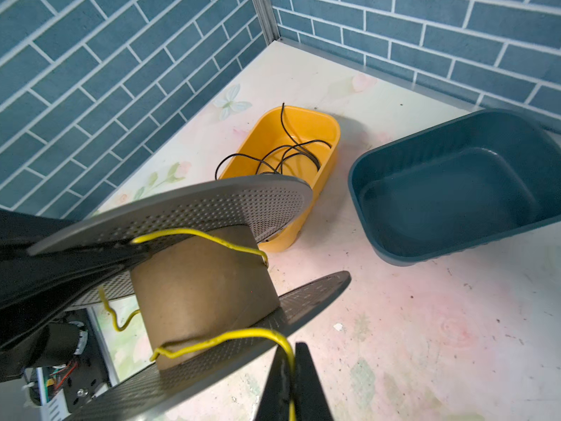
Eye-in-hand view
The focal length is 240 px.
Is the cardboard core inside a full-height crop that spans from the image's right edge to the gripper?
=> No
From the camera's view, to sweep the cardboard core away from the gripper, do you sweep to the right?
=> No
